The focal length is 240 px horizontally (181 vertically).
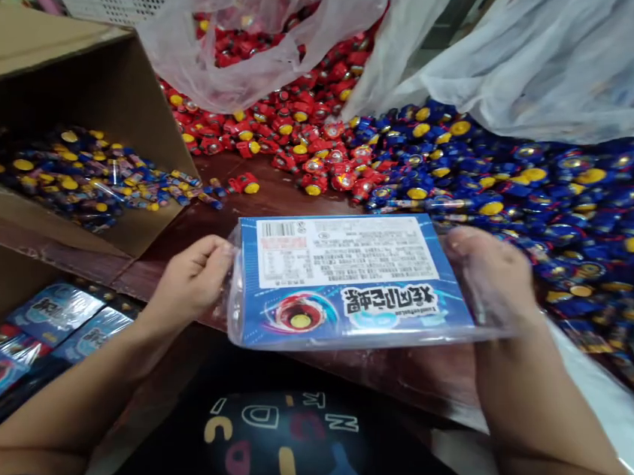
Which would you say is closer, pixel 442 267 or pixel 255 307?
pixel 255 307

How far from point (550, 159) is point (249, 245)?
83.1cm

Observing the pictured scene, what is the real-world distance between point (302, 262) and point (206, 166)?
56.2cm

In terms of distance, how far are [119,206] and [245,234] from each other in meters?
0.445

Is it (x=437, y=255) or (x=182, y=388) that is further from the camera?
(x=182, y=388)

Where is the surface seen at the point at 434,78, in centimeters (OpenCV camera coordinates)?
(25.3, -46.0, 55.6)

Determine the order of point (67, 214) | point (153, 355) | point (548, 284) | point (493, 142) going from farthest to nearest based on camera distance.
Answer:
point (493, 142) > point (548, 284) > point (67, 214) > point (153, 355)

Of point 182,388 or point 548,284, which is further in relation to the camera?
point 548,284

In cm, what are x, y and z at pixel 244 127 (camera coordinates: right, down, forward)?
(-19.1, -38.3, 59.4)

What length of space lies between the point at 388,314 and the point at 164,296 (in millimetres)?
198

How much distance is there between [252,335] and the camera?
0.184 metres

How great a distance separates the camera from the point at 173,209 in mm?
502

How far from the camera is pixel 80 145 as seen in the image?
434 millimetres

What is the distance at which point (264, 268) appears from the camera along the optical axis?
8.22 inches

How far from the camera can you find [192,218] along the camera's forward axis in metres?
0.497

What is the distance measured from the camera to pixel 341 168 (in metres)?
0.614

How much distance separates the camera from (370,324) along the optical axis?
21.0cm

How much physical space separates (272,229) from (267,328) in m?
0.114

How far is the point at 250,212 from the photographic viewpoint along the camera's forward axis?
0.538 metres

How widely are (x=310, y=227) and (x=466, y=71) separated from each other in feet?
2.132

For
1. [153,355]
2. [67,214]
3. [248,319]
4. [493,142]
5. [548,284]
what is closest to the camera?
[248,319]

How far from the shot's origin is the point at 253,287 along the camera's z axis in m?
0.200

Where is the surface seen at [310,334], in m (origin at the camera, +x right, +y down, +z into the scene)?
(-0.006, 0.104, 0.194)
